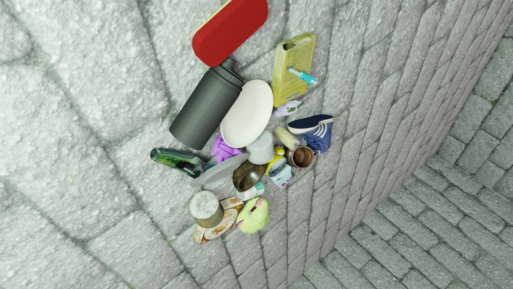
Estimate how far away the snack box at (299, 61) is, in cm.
95.4
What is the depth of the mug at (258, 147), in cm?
105.0
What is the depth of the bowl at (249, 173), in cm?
111.9
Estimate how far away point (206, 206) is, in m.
1.031
